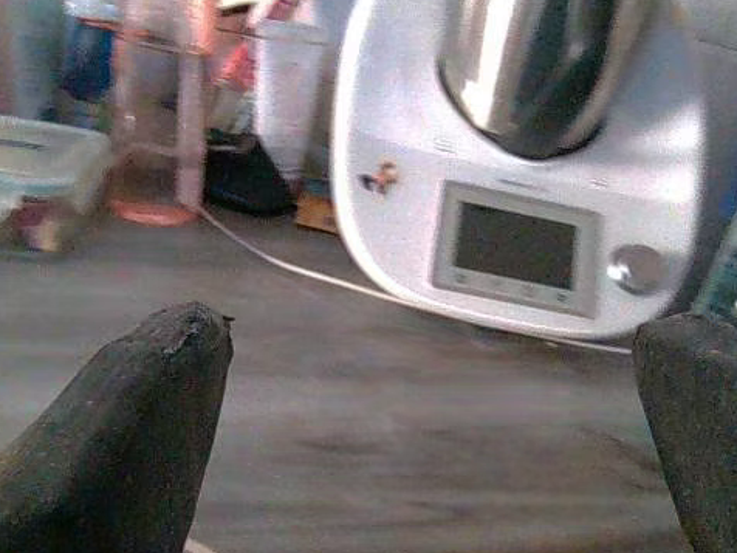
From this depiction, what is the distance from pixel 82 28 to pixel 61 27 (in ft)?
0.099

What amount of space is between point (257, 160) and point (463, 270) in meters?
0.240

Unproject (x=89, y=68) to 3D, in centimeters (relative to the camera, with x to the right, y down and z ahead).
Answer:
(-25.5, -19.0, 57.5)

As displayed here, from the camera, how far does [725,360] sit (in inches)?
3.11

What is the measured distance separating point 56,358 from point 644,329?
1.011 feet

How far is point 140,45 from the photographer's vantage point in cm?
46.4

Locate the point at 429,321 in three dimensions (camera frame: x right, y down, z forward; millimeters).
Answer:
(45, 33, 457)

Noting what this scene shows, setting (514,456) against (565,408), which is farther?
(565,408)

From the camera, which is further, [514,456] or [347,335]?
[347,335]

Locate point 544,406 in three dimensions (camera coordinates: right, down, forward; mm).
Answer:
(109, 81, 384)

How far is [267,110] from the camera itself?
0.595m

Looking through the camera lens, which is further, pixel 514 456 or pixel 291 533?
pixel 514 456

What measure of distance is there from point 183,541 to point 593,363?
41.7 cm

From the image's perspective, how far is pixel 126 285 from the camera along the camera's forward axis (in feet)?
1.344

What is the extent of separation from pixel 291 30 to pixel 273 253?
0.223 metres

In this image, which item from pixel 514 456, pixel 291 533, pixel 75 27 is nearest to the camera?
pixel 291 533

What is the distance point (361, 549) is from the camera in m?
0.249

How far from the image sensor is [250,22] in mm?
582

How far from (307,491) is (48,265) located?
0.254 m

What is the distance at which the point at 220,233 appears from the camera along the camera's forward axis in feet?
1.713

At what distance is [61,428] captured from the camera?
6.4 centimetres

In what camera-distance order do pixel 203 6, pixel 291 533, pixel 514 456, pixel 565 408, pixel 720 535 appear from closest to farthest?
pixel 720 535
pixel 291 533
pixel 514 456
pixel 565 408
pixel 203 6

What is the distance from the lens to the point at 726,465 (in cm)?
7.4
